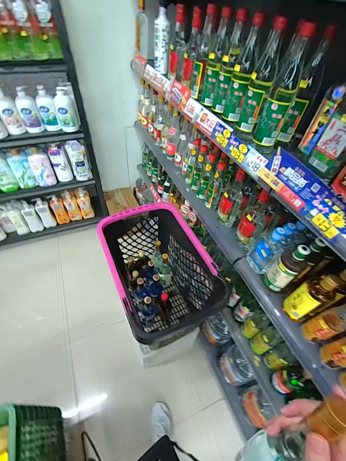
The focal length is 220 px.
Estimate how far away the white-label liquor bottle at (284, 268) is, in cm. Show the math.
Edge pixels: (308, 246), (267, 287)
Actual span ~ 16.8 cm
Span in pixels = sqrt((308 - 267)**2 + (287 - 246)**2) = 58 px
Distance = focal length * actual span / span in pixels = 220 * 16.8 / 58 = 63.7 cm
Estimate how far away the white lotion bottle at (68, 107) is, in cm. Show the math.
Edge pixels: (59, 86), (71, 132)
Actual span ~ 26.4 cm
Span in pixels = sqrt((71 - 59)**2 + (132 - 86)**2) = 48 px
Distance = focal length * actual span / span in pixels = 220 * 26.4 / 48 = 121.0 cm
